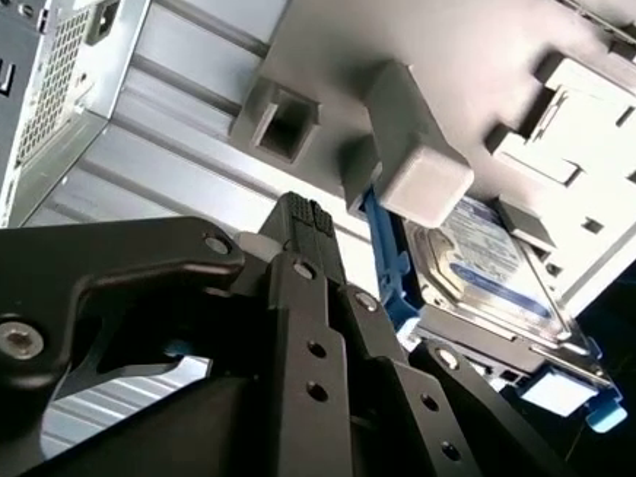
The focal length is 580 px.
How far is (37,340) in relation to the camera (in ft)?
0.23

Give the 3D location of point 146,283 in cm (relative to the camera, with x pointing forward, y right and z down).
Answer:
(9.5, -2.9, 0.8)

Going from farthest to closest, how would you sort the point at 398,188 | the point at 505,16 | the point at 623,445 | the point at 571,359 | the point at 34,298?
1. the point at 623,445
2. the point at 505,16
3. the point at 571,359
4. the point at 398,188
5. the point at 34,298

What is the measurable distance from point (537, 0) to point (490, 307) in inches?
6.85

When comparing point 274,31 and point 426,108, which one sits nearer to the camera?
point 426,108

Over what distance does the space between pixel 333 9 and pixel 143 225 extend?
10.06 inches

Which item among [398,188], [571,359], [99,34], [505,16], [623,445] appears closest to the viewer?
[398,188]

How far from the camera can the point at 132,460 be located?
0.216ft

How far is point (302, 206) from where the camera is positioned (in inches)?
6.36

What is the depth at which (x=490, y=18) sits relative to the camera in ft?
1.08

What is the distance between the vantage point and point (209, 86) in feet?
1.15

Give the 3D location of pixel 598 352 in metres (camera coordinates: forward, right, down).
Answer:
(0.285, 0.134, 0.055)

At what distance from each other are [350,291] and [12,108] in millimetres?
126

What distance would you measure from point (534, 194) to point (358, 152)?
117 millimetres

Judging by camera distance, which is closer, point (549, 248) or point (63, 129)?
point (63, 129)

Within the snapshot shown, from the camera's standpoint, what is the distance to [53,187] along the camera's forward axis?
0.27 metres

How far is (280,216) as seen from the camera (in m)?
0.15

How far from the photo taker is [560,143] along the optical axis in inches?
13.91

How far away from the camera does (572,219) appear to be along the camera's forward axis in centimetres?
40.1

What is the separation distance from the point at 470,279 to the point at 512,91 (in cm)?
13.4

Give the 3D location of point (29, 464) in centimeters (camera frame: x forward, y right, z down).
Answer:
(6.5, -3.5, 2.7)

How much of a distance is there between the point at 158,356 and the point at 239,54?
27.1 cm

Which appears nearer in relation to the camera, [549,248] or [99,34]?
[99,34]
